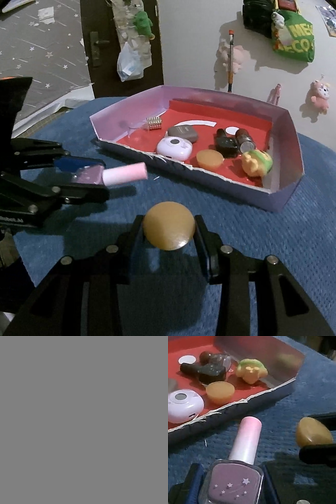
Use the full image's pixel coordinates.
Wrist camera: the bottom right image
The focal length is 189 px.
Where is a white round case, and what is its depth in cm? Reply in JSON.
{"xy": [181, 406], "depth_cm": 20.3}
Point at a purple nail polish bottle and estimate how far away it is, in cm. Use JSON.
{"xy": [233, 491], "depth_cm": 10.0}
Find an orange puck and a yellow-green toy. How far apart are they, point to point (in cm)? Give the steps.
Orange puck: at (220, 392), depth: about 24.1 cm
Yellow-green toy: at (251, 369), depth: about 26.4 cm
Offset in the image plane: about 5.7 cm
Depth offset = 26.4 - 24.1 = 2.3 cm
Total distance = sqrt(offset in the image plane^2 + depth offset^2) = sqrt(5.7^2 + 2.3^2) = 6.1 cm
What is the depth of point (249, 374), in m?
0.263
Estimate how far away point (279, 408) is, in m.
0.256
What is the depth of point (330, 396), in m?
0.295
